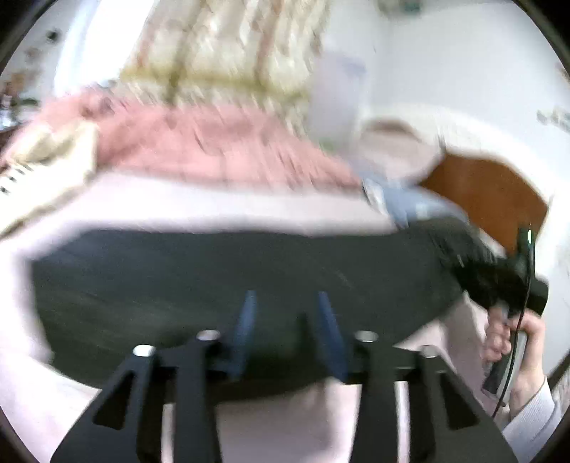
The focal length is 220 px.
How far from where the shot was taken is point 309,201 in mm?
604

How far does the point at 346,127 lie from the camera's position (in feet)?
4.666

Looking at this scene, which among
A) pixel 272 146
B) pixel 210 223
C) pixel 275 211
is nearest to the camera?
pixel 210 223

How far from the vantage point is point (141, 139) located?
1.739ft

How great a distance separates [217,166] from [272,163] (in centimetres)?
17.1

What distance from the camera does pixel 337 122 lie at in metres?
1.383

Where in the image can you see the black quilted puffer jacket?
(221, 271)

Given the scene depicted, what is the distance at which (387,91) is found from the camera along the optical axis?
3.741ft

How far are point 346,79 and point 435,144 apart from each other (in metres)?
0.828

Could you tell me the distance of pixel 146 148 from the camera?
525 millimetres

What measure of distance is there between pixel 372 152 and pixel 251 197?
28.84 inches

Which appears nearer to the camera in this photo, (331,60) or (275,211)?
(275,211)

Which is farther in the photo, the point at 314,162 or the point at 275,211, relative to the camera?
the point at 314,162

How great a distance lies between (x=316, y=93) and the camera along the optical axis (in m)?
1.224

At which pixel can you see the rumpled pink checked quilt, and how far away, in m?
[214,142], 0.651 m

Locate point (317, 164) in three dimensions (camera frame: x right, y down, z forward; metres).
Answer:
(0.110, -0.240, 0.677)

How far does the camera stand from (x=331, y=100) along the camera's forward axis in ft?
4.191

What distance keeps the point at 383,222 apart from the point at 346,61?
1.312 meters

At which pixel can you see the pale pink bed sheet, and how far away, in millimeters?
[200,203], 443 millimeters

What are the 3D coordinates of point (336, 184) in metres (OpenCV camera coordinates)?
(0.175, -0.178, 0.702)
